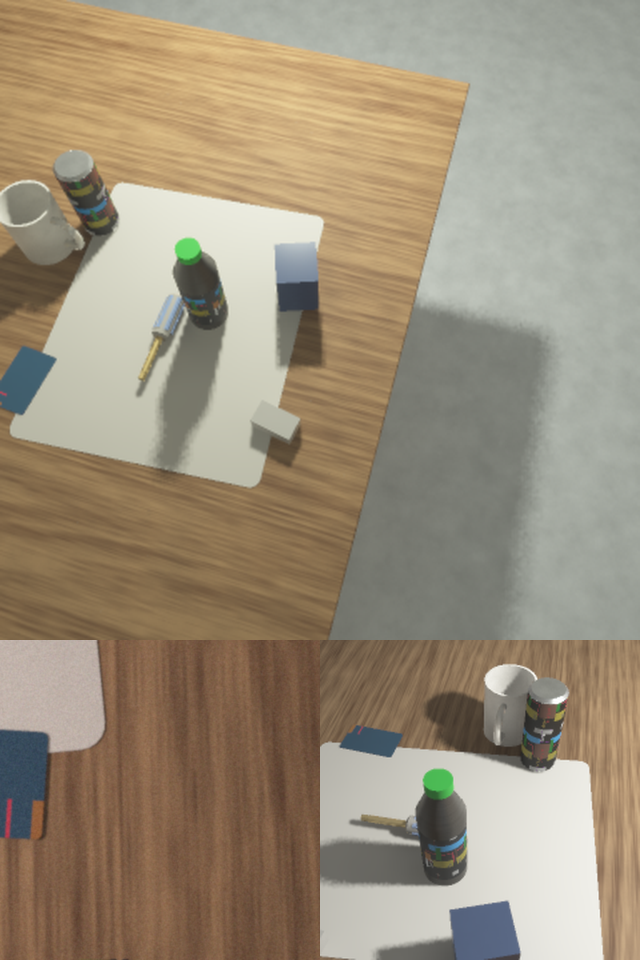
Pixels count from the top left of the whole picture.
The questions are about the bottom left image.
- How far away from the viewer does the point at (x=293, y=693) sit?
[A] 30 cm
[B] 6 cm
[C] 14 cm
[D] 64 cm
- [A]
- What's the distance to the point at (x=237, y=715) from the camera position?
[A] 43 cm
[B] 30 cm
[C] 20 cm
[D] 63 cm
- [B]
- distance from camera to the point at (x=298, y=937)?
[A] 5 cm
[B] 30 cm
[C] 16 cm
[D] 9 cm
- [B]
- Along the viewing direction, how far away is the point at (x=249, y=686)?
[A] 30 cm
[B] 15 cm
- [A]
